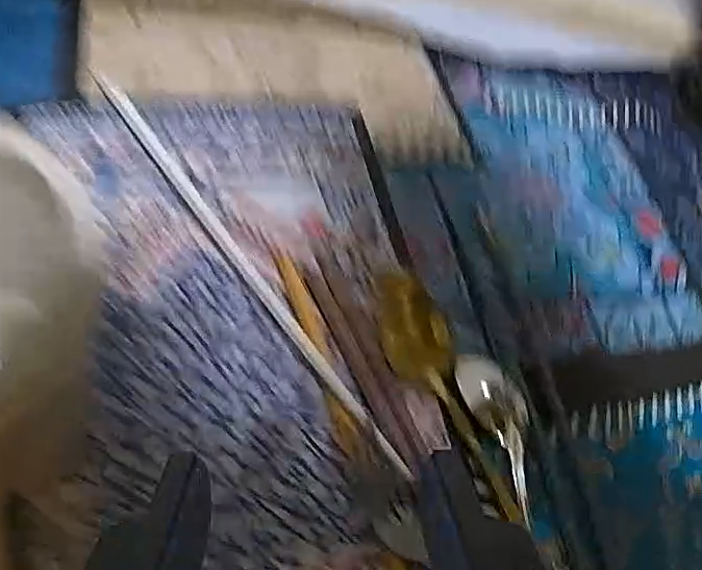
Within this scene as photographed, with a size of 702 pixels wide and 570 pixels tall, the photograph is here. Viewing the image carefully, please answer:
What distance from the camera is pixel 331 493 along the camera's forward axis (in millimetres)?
230

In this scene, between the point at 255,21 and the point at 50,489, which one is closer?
the point at 50,489

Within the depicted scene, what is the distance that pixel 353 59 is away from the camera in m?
0.361

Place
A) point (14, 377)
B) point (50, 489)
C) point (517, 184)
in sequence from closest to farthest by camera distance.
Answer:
1. point (14, 377)
2. point (50, 489)
3. point (517, 184)

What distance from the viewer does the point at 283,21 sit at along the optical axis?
360 millimetres

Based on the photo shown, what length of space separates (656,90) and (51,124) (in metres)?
0.443

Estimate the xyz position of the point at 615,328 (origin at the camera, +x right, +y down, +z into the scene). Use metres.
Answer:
(0.140, 0.022, 0.319)

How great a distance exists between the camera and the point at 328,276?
10.92 inches

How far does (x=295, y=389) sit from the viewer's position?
24.6 centimetres

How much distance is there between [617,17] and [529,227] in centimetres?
24.4

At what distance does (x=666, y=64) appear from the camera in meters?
0.475

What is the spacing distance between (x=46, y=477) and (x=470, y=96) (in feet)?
1.025

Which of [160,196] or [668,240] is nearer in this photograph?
[160,196]

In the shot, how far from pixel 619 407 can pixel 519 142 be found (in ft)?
0.542

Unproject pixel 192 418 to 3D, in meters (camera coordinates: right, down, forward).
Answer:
(-0.058, 0.049, 0.227)

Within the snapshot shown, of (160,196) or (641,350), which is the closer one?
(160,196)

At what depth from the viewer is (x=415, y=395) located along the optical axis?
0.261 metres

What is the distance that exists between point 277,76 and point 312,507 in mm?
225

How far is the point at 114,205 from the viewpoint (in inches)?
10.29

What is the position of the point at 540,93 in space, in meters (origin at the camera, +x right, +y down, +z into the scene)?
(0.128, -0.130, 0.407)

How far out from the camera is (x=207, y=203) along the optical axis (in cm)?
27.7

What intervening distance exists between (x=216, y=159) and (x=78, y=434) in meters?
0.143

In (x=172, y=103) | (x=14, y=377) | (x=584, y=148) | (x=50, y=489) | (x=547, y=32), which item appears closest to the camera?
(x=14, y=377)
